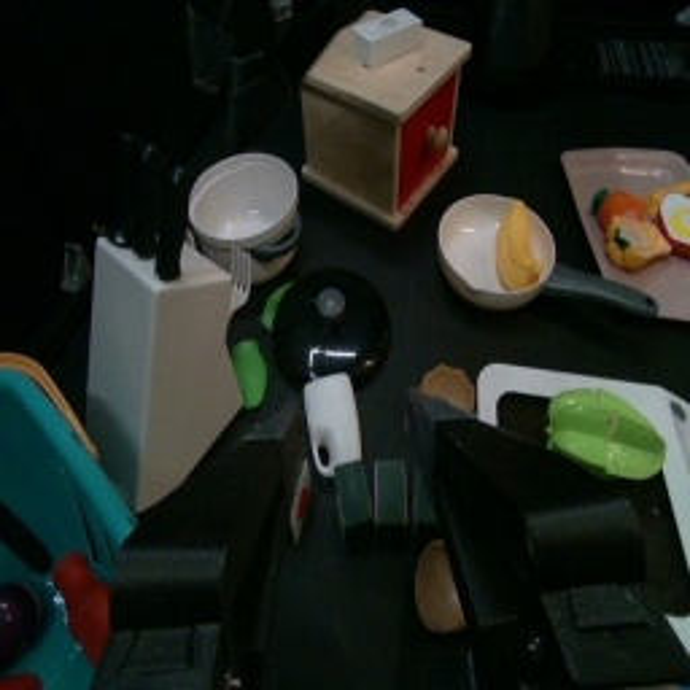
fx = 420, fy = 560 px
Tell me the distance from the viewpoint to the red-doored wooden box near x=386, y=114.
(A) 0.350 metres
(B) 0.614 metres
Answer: (A)
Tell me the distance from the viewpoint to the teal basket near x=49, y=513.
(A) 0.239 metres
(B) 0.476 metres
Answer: (A)
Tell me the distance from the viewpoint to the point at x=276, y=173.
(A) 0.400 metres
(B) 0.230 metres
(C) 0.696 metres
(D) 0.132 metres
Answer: (A)
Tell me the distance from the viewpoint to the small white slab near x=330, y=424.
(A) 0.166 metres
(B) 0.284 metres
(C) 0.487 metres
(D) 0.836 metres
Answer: (B)
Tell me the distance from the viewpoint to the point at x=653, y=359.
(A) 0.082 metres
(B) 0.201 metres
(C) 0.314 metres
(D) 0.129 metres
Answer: (C)
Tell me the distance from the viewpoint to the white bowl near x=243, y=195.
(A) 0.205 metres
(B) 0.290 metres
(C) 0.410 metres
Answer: (C)
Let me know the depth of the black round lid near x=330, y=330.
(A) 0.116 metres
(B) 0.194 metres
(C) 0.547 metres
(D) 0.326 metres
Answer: (D)
